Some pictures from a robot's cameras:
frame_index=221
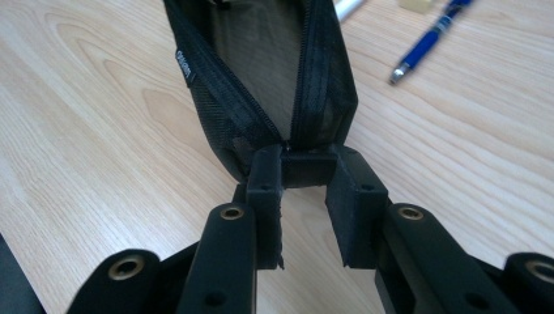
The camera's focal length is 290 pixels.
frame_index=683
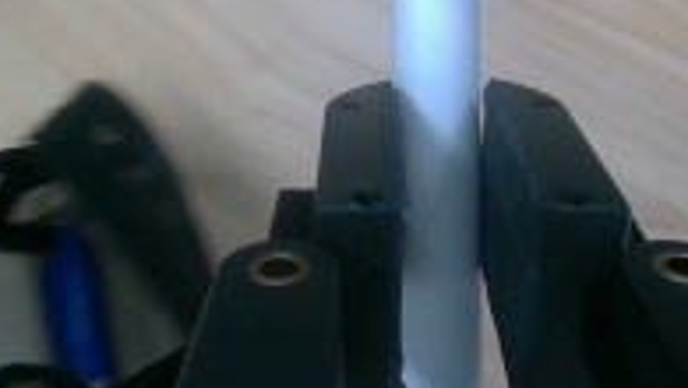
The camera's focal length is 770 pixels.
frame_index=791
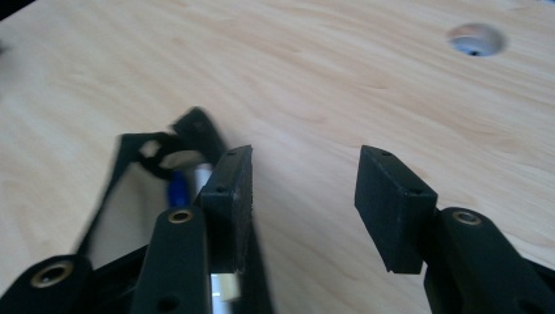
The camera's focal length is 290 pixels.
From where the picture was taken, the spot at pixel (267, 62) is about 298mm away.
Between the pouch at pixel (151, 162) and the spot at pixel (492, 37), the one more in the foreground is the pouch at pixel (151, 162).
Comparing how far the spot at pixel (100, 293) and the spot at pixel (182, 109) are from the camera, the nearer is the spot at pixel (100, 293).
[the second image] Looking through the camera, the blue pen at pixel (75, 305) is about 239mm away.
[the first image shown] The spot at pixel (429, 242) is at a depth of 61mm.
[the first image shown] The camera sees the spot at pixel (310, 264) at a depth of 146mm.
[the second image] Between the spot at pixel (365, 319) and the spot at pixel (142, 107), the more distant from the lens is the spot at pixel (142, 107).
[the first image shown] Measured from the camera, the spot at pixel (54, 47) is 260mm away.
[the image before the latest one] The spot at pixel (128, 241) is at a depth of 184mm.
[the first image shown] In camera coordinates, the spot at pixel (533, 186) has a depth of 154mm.
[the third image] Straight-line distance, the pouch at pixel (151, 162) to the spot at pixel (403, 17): 294mm.
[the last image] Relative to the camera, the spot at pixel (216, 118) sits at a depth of 269mm.
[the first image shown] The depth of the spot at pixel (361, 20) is 235mm.
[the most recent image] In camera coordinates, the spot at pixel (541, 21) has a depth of 279mm.
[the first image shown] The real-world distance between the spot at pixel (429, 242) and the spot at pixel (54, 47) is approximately 332mm.
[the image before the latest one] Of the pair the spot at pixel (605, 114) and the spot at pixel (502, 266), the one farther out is the spot at pixel (605, 114).
